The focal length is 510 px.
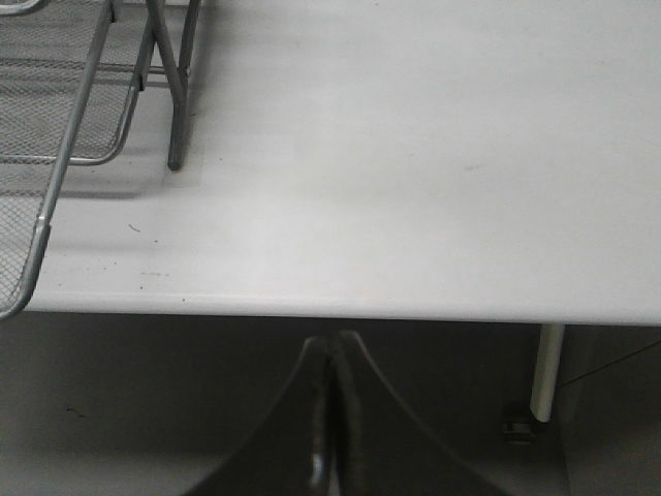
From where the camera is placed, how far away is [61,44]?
445 mm

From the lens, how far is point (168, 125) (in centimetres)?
43.1

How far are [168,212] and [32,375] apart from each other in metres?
0.74

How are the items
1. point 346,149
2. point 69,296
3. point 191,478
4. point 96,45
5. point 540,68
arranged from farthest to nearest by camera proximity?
point 191,478 → point 540,68 → point 346,149 → point 69,296 → point 96,45

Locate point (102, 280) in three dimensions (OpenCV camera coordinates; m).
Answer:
(-0.161, 0.032, 0.368)

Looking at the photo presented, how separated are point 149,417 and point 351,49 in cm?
75.1

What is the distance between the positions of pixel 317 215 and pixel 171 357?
0.62 m

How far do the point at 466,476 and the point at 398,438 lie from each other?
12 mm

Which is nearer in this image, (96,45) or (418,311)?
(96,45)

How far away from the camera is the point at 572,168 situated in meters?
0.42

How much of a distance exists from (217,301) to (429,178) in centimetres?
19.4

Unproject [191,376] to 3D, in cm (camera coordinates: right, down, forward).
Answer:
(-25.2, 26.1, 95.0)

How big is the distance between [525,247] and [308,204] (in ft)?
0.56

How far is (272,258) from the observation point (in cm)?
37.9

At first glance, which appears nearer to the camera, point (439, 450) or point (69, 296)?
point (439, 450)

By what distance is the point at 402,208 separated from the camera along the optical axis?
1.318 ft

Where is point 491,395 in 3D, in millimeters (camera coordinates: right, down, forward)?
(292, 283, 912)

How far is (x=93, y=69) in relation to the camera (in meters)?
0.31

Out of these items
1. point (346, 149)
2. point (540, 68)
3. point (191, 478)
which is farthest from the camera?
point (191, 478)

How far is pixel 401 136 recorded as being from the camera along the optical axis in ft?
1.42

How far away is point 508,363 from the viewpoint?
0.91 meters

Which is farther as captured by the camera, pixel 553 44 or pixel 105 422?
pixel 105 422

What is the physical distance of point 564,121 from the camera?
0.45 meters
